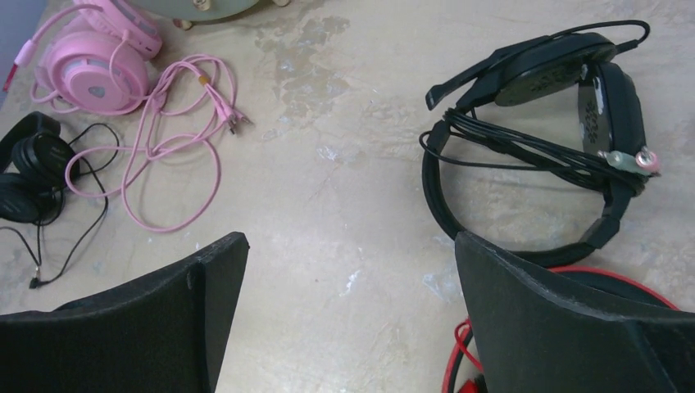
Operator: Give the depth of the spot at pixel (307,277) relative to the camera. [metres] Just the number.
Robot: 0.351
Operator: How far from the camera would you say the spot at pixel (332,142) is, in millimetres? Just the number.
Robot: 380
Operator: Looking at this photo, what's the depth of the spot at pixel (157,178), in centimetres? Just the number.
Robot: 44.4
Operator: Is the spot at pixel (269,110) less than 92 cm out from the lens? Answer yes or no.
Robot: Yes
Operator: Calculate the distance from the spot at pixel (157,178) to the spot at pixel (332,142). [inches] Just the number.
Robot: 9.2
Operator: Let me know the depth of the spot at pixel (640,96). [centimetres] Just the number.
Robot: 30.0
